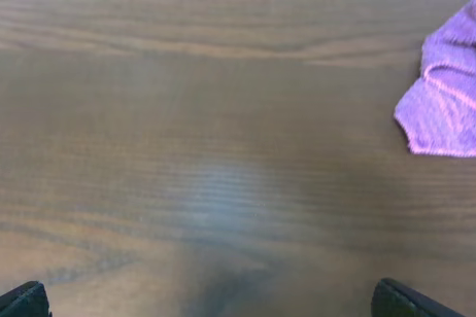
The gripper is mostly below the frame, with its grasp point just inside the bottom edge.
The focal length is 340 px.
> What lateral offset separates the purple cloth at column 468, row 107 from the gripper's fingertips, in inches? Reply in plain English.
The off-center distance of the purple cloth at column 468, row 107 from the gripper centerline is 7.6 inches to the right.
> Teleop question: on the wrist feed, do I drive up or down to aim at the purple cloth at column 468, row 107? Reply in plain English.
Pointing the TCP at the purple cloth at column 468, row 107 means moving it in the image up.
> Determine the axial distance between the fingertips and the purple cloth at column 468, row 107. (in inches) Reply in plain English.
Looking down the gripper's axis, the fingertips are behind the purple cloth at column 468, row 107 by 6.9 inches.
